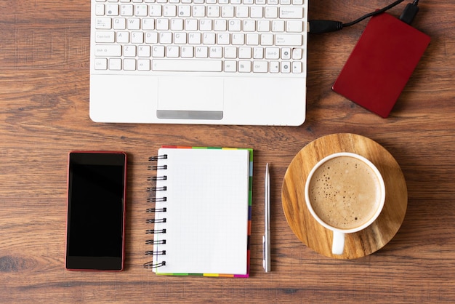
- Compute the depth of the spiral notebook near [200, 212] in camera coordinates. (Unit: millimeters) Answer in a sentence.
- From the lens, the spiral notebook near [200, 212] is about 875 millimeters away.
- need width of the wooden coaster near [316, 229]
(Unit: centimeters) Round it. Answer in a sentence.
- The wooden coaster near [316, 229] has a width of 15 centimeters.
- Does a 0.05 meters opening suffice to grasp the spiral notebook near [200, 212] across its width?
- Nope.
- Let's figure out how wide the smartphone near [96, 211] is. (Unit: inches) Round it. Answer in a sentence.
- Side to side, the width of the smartphone near [96, 211] is about 3 inches.
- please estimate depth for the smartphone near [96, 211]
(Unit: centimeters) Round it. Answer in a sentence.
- The smartphone near [96, 211] lies at roughly 87 centimeters from the camera.
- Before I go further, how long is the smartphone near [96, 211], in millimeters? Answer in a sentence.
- The physical length of the smartphone near [96, 211] comes to roughly 145 millimeters.
